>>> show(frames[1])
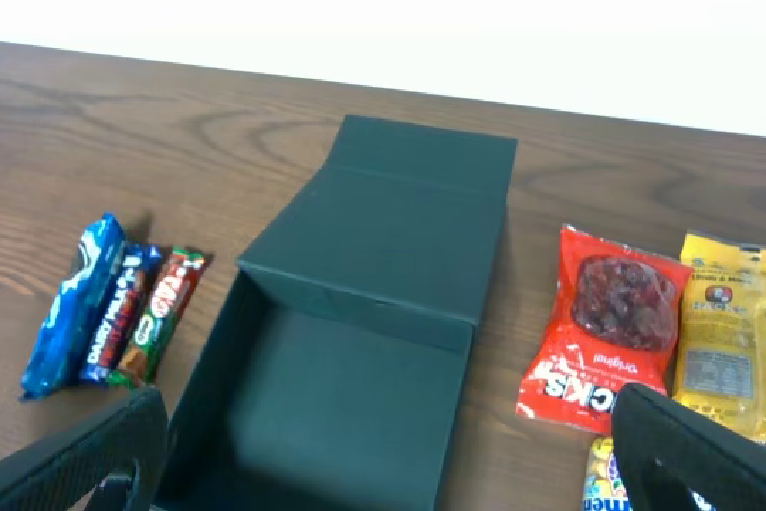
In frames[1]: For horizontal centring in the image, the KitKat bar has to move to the right.
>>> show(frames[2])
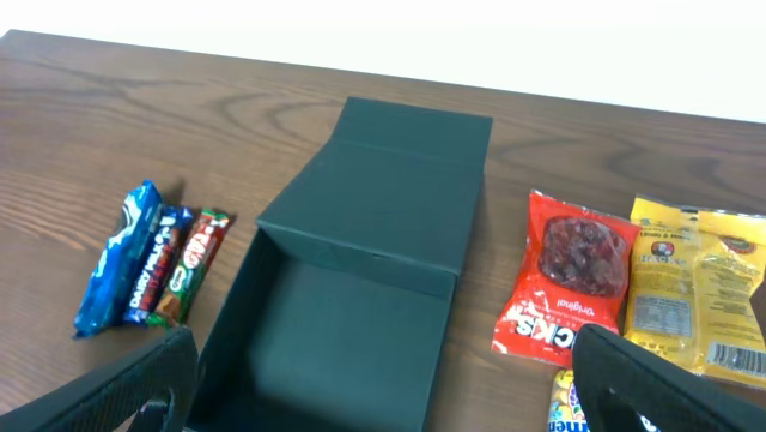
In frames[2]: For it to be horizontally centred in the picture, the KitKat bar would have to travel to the right.
